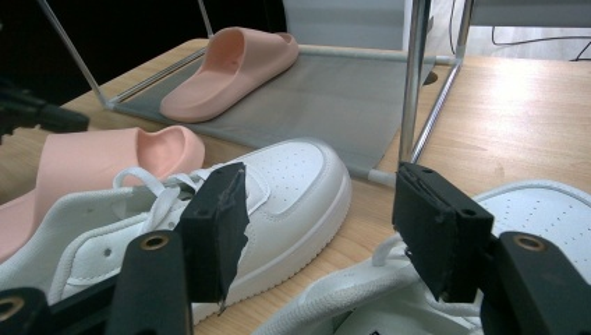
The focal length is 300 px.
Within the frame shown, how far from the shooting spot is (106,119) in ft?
1.532

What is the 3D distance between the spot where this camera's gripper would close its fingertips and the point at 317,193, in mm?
103

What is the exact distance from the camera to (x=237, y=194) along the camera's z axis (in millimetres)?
92

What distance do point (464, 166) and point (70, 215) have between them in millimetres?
303

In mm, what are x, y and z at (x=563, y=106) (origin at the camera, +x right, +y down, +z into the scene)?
(284, -63, 317)

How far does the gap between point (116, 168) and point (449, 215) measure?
0.275m

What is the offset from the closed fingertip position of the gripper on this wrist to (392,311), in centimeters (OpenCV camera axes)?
(3.4, 5.8, 2.1)

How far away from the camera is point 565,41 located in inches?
67.91

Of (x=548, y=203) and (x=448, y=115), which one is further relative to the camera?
(x=448, y=115)

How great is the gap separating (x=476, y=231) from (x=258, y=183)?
5.89 inches

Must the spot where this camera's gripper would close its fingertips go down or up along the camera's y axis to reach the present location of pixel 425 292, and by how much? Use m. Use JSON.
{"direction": "down", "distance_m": 0.043}

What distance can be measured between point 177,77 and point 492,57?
49.6 cm

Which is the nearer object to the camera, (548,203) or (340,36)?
(548,203)

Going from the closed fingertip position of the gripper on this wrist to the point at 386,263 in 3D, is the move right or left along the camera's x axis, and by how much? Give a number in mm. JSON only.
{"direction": "right", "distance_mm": 27}

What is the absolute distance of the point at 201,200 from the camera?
81 mm

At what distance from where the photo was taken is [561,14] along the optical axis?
1285 millimetres

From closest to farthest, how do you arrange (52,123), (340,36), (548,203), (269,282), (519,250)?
(519,250) → (548,203) → (269,282) → (52,123) → (340,36)

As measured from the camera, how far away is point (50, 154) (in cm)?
25.3

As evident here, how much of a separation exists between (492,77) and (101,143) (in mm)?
449

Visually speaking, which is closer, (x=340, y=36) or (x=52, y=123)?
(x=52, y=123)

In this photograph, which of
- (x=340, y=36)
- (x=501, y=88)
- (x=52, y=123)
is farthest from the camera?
(x=340, y=36)

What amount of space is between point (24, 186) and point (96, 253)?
0.331 meters

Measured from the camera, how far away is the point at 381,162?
0.969 ft

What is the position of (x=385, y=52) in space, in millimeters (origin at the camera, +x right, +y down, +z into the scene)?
(142, -180, 474)

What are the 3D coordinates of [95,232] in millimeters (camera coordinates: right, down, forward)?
(-93, 30, 140)

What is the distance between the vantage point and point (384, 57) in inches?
18.23

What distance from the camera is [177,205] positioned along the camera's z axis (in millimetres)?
170
